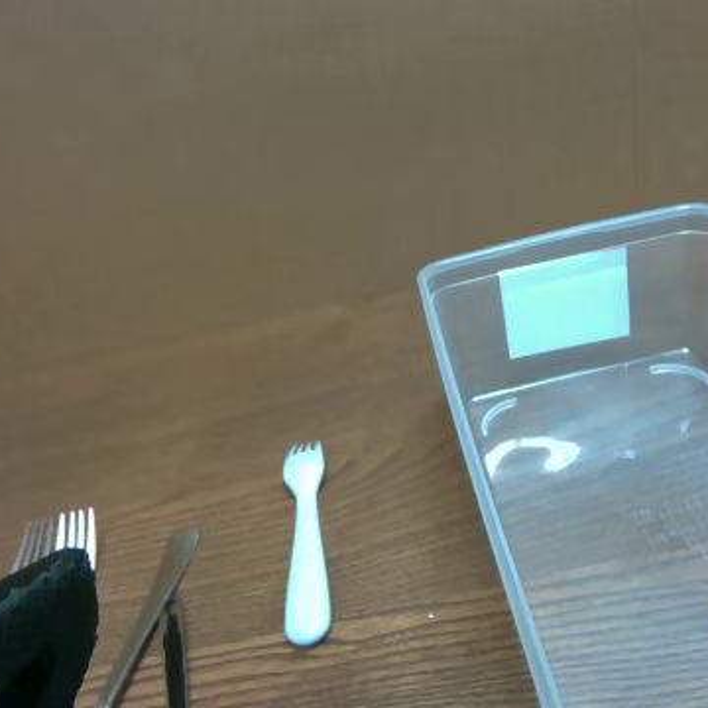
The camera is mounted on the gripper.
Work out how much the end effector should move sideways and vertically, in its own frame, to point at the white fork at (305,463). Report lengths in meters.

Go 0.066 metres left and 0.164 metres down.

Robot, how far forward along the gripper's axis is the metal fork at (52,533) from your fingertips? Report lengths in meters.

The metal fork at (52,533): 0.235 metres.

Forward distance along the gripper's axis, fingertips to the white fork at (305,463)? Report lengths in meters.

0.258 metres in the pointing direction.

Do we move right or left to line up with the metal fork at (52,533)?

Left for the metal fork at (52,533).

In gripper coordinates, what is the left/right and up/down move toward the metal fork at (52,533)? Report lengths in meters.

Go 0.224 metres left and 0.202 metres down.

